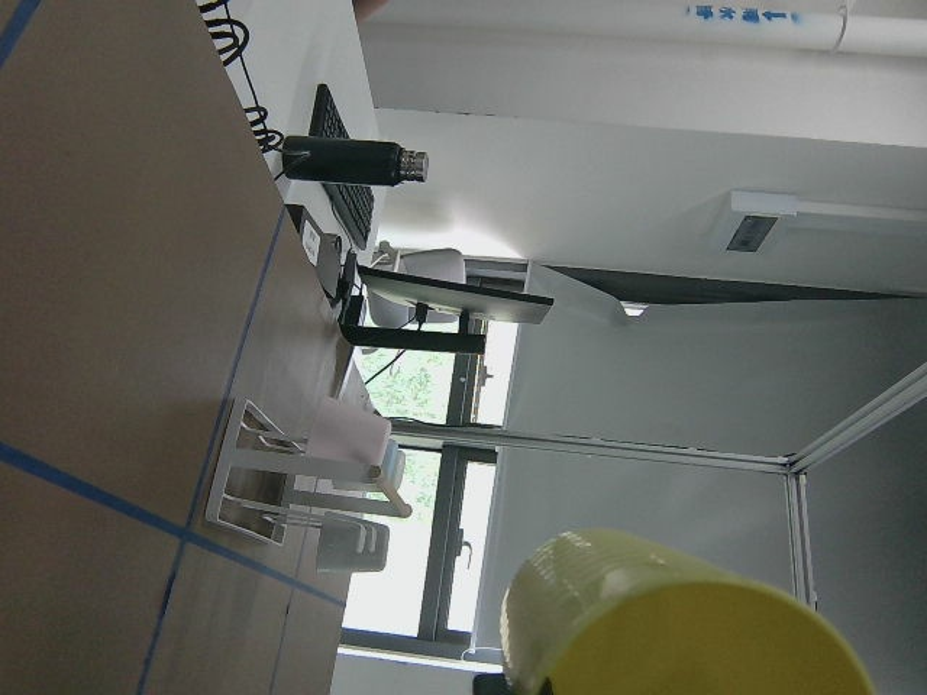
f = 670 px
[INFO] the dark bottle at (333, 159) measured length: 8.9 in
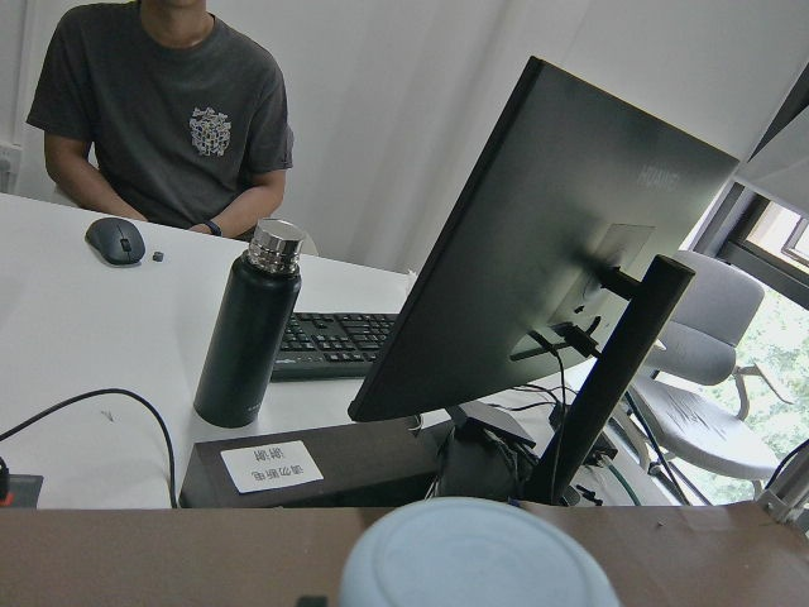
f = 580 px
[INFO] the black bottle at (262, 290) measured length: 9.0 in
